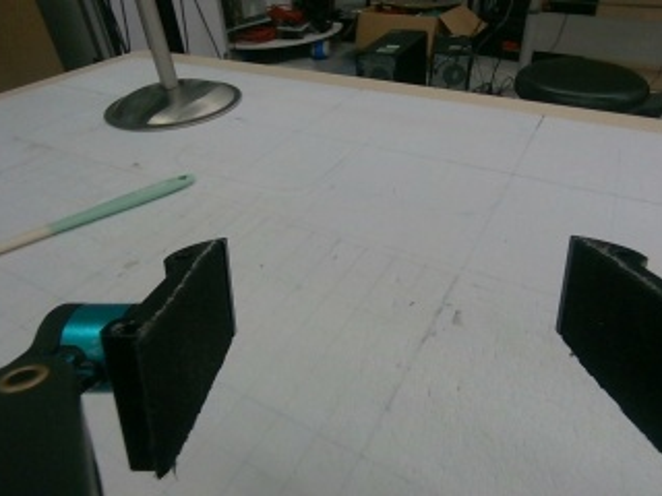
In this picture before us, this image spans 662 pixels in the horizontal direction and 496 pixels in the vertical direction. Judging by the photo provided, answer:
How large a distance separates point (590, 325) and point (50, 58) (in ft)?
6.997

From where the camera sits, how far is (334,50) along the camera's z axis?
10.228ft

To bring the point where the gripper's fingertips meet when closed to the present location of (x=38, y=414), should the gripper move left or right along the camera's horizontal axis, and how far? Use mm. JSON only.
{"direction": "left", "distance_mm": 48}

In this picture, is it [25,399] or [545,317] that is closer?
[25,399]

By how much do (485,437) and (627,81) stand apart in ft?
3.956

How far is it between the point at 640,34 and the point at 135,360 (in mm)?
2064

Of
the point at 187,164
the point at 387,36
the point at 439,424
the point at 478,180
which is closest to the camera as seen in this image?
the point at 439,424

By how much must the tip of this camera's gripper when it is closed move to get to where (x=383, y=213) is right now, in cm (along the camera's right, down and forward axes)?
(2.4, -3.0, 20.1)

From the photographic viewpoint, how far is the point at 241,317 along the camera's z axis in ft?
0.801

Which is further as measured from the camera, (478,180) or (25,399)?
(478,180)

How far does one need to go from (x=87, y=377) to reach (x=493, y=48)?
295.6 centimetres

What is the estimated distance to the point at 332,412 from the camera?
195mm

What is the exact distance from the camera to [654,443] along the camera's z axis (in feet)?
0.234

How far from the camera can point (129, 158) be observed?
40.9 centimetres

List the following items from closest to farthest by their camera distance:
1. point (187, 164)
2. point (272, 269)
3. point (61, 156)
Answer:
point (272, 269)
point (187, 164)
point (61, 156)

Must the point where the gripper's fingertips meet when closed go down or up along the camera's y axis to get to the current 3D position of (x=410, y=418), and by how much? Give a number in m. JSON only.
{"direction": "down", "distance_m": 0.066}

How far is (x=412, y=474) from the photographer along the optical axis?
17.2cm

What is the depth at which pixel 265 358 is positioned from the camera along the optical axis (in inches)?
8.71

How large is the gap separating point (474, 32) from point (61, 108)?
239.3cm

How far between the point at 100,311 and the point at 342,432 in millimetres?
135

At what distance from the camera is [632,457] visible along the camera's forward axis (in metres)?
0.170

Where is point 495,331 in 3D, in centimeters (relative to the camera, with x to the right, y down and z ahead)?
(8.3, 4.2, 22.4)

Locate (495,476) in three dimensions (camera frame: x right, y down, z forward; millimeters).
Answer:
(63, 88, 169)

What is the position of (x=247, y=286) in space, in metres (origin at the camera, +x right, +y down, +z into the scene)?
(-0.048, 0.022, 0.264)

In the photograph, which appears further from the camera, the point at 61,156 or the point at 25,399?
the point at 61,156

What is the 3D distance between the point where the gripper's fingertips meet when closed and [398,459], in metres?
0.102

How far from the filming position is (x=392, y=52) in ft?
5.706
